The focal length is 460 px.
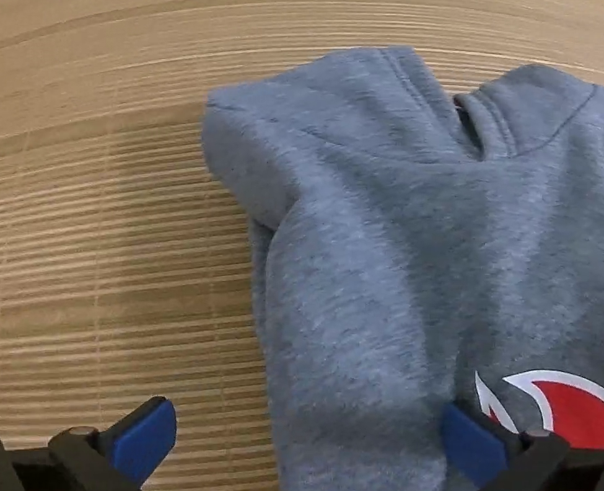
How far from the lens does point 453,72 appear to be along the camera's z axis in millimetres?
279

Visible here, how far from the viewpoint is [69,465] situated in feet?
0.241

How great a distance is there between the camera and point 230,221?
0.231 m

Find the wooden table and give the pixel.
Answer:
(69, 203)

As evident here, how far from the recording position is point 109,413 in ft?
0.617

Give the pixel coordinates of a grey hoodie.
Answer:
(471,253)

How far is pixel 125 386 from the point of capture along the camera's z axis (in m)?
0.194

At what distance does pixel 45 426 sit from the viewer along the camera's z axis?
0.601 feet
